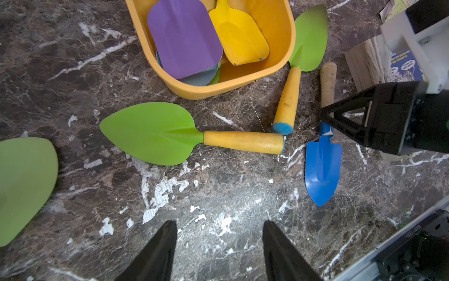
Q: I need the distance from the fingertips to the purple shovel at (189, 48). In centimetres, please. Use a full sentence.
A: Distance from the claw tips to the purple shovel at (189, 48) is estimated at 17.6 centimeters.
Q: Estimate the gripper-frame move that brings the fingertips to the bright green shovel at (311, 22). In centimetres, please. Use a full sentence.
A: The TCP reaches the bright green shovel at (311, 22) after a tool-frame translation of 14.7 centimeters to the right, 13.1 centimeters up and 24.0 centimeters forward.
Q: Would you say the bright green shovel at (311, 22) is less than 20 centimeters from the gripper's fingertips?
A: No
